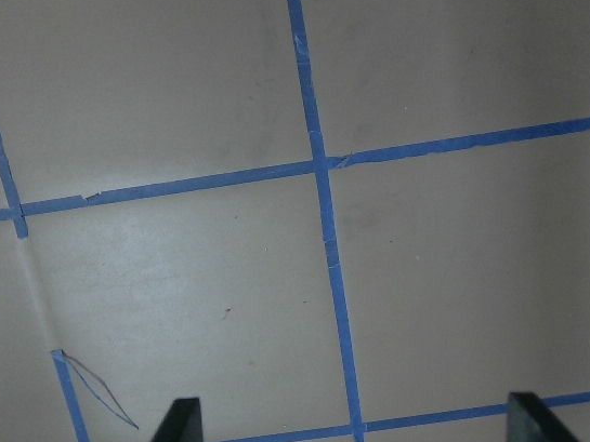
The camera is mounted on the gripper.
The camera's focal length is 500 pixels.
Along the viewing direction, how far away is the surface at (x=182, y=276) (centimeters)? Tell me briefly.
=> The surface at (x=182, y=276) is at a depth of 42.1 cm.
does the camera sit more than 17 cm from the surface at (x=24, y=210)
=> yep
What is the depth value of the surface at (x=253, y=343) (centimeters)? Use a full sentence.
=> The camera sees the surface at (x=253, y=343) at a depth of 43.3 cm.
is the camera less than 21 cm away from the surface at (x=479, y=299)
=> nope
Say which is more distant from the camera: the surface at (x=118, y=360) or the surface at (x=492, y=53). Use a full sentence.
=> From the camera's viewpoint, the farther of the surface at (x=118, y=360) and the surface at (x=492, y=53) is the surface at (x=118, y=360).
Estimate the distance that separates the surface at (x=24, y=210) and the surface at (x=479, y=299). I need it in centimeters. Use a full sentence.
=> A straight line from the surface at (x=24, y=210) to the surface at (x=479, y=299) would be 38.0 cm long.
From the camera, how far is the surface at (x=322, y=249) (centimeters)? Use a full sentence.
=> The picture puts the surface at (x=322, y=249) at a depth of 41.2 cm.
